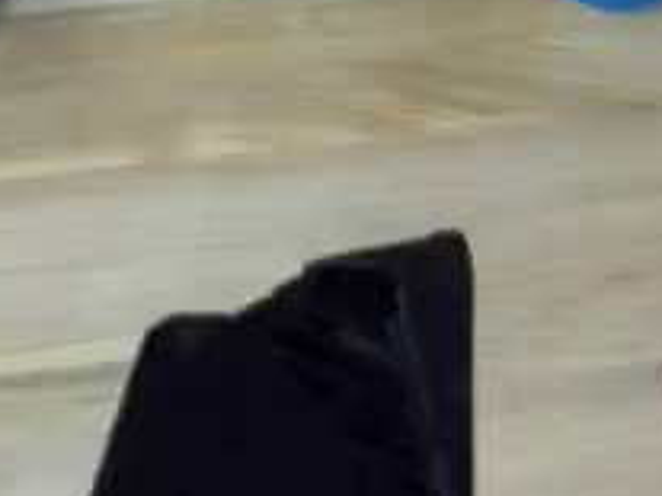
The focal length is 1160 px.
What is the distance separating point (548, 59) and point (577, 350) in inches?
5.86

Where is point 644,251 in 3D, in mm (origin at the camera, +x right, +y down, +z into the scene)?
(141, 2, 511)

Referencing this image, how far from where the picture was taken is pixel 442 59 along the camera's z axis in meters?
0.559

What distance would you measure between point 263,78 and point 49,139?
101 millimetres

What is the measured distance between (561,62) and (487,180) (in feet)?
0.247

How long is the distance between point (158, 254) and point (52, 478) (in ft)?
0.336

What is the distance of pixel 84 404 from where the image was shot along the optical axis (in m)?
0.499

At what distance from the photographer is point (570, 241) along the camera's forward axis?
0.515 m

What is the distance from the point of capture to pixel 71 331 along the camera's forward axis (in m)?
0.512

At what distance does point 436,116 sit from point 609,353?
0.453 ft

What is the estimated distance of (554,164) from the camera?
531 millimetres

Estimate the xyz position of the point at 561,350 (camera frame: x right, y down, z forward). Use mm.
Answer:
(99, 44, 495)

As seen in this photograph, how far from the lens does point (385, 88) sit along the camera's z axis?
553mm

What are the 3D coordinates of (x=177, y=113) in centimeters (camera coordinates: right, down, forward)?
(-7.0, -6.3, 55.4)

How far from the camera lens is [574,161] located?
20.92 inches

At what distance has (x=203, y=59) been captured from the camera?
56.6 centimetres

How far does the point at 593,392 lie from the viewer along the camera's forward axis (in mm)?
486
